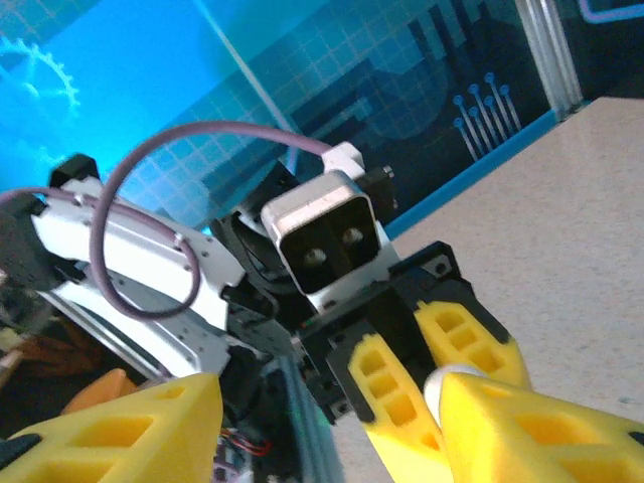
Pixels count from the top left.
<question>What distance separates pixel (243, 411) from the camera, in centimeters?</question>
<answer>49.7 cm</answer>
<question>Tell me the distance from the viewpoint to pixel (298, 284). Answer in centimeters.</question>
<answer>17.1 cm</answer>
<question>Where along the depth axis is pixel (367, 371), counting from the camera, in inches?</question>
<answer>6.4 in</answer>
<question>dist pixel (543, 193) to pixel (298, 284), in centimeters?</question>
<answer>58.6 cm</answer>
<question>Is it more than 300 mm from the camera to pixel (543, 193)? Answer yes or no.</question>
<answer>yes</answer>
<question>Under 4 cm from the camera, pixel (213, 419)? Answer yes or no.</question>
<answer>no</answer>
